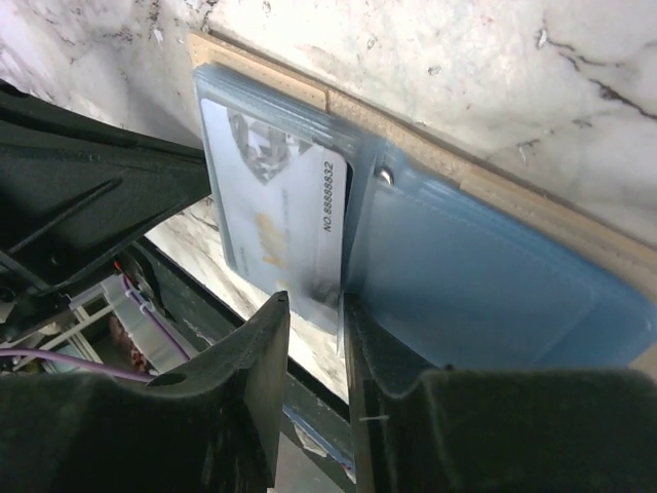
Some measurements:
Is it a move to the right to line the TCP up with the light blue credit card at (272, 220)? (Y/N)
N
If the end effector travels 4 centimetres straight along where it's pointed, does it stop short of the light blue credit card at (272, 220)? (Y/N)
N
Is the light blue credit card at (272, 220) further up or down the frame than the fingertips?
up
